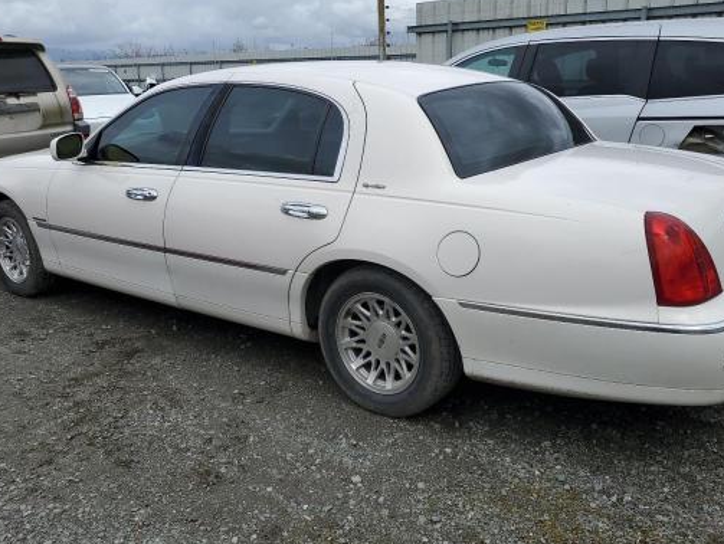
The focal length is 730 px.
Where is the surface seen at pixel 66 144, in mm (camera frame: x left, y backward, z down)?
(1836, -4602, -794)

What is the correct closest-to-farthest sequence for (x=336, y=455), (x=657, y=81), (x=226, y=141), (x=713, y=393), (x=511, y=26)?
1. (x=713, y=393)
2. (x=336, y=455)
3. (x=226, y=141)
4. (x=657, y=81)
5. (x=511, y=26)

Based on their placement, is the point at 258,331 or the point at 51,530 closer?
the point at 51,530

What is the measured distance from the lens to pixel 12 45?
749 centimetres

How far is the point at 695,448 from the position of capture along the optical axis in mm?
2961

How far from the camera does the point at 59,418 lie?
347 centimetres

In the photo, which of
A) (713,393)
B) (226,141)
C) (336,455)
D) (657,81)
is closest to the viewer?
(713,393)

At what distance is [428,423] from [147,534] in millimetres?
1261

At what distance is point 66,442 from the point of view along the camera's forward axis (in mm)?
3244

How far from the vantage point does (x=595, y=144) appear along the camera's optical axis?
12.6 feet

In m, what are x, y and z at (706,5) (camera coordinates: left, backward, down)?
(-6.33, -13.04, -4.91)

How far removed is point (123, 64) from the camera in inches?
1257

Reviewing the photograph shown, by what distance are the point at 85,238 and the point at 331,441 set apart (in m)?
2.20

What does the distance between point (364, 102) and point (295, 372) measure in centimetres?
146

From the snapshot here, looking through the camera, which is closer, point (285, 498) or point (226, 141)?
point (285, 498)

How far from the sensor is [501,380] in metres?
2.92

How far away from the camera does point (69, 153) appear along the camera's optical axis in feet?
15.1

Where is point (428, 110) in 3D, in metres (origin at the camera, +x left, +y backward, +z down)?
(-0.30, -3.25, -0.73)

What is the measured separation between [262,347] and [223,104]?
1376 mm

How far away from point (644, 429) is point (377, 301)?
1.30 meters

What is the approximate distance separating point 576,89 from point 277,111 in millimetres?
3193

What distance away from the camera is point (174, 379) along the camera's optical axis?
12.6 ft

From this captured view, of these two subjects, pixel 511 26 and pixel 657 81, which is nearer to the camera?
pixel 657 81
